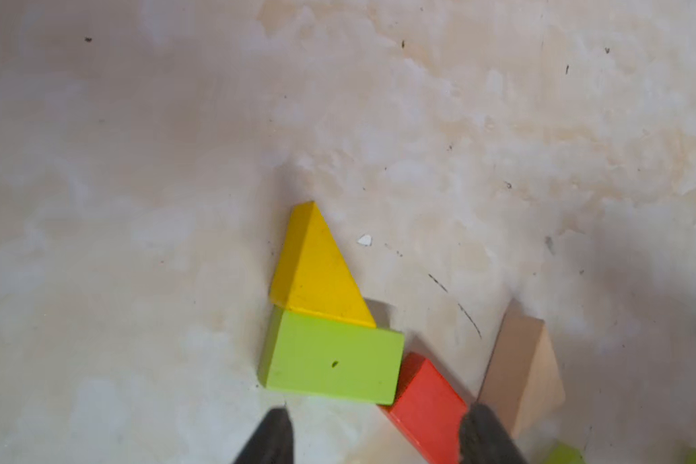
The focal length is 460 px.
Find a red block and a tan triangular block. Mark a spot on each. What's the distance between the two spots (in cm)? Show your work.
Red block: at (424, 417), depth ~ 20.9 cm
Tan triangular block: at (524, 378), depth ~ 22.8 cm
Gap in the image plane ~ 5.3 cm
Depth gap = 22.8 - 20.9 = 1.9 cm
Total distance = sqrt(gap in the image plane**2 + depth gap**2) = sqrt(5.3**2 + 1.9**2) = 5.6 cm
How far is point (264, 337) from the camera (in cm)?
19.6
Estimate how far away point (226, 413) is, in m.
0.19
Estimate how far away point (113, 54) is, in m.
0.18
